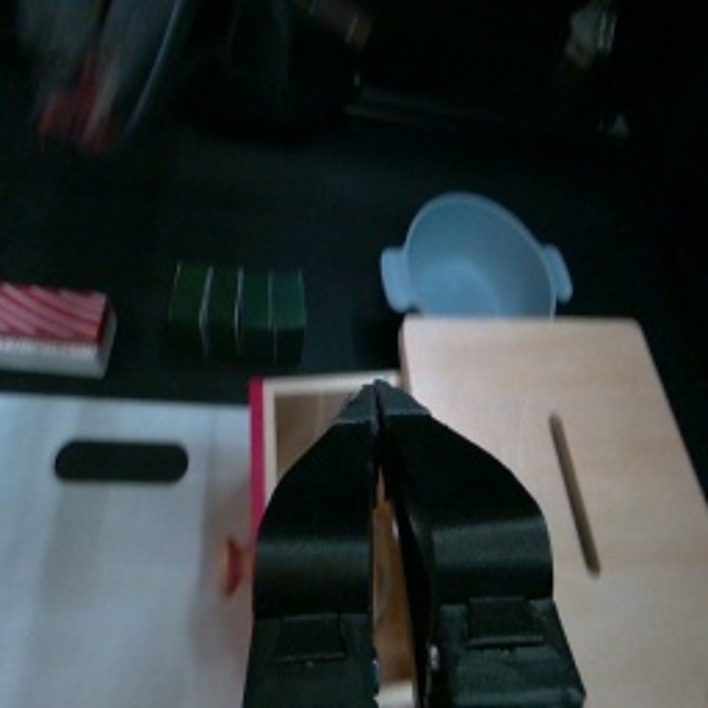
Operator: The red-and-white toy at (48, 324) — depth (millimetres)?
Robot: Roughly 277mm
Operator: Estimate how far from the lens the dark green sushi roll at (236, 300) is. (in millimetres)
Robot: Roughly 304mm
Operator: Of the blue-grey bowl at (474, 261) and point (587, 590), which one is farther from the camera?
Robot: The blue-grey bowl at (474, 261)
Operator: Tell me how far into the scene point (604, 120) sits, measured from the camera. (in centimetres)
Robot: Roughly 56.0cm
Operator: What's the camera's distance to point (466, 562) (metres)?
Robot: Roughly 0.071m
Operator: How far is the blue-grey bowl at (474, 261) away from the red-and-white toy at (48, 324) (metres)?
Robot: Roughly 0.330m
